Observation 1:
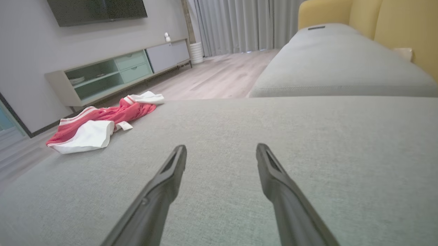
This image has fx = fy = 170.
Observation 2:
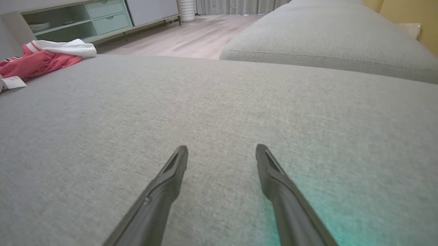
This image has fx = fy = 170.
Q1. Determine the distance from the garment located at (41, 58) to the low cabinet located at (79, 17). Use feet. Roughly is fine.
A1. 7 ft.

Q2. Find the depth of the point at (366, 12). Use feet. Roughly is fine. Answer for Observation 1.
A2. 5 ft.

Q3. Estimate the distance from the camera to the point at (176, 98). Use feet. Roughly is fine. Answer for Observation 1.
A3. 6 ft.

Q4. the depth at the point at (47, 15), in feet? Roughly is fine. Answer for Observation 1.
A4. 6 ft.

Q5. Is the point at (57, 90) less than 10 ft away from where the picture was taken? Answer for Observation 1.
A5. Yep.

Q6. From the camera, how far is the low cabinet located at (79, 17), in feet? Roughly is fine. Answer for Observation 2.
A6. 5 ft.

